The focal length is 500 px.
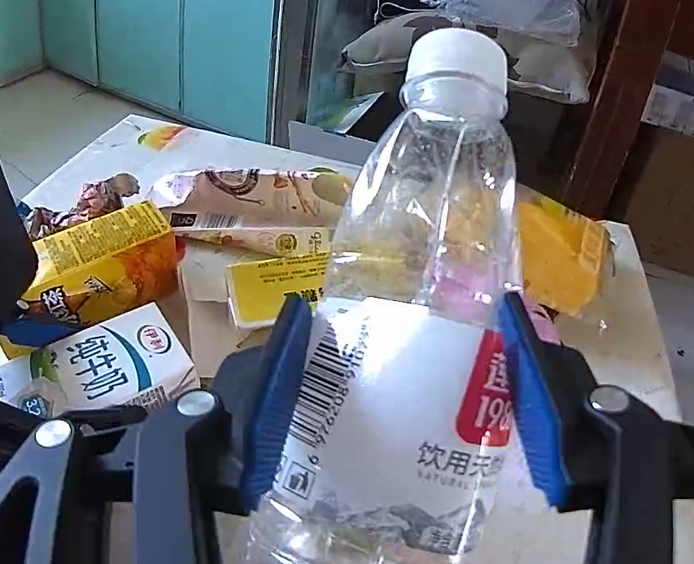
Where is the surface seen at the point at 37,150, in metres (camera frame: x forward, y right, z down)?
(1.221, -0.910, -0.324)

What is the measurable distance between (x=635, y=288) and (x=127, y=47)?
1499 millimetres

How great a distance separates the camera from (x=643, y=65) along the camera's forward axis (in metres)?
0.45

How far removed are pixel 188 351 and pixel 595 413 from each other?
0.26 metres

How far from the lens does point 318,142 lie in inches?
31.16

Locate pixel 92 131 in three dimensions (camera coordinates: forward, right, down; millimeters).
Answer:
(1319, -777, -409)

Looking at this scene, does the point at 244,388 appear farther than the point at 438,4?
No

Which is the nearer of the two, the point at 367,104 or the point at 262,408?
the point at 262,408

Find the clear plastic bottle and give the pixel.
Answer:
(407, 344)

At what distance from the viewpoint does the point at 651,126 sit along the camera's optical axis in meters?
0.94

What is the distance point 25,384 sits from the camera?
23.1 cm

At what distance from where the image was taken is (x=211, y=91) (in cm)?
125.3

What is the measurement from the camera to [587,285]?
28.1 cm

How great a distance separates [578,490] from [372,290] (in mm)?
66

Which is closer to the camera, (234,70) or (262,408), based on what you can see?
(262,408)

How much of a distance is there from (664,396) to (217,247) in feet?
1.10

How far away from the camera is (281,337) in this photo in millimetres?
105

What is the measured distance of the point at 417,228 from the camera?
0.394 ft
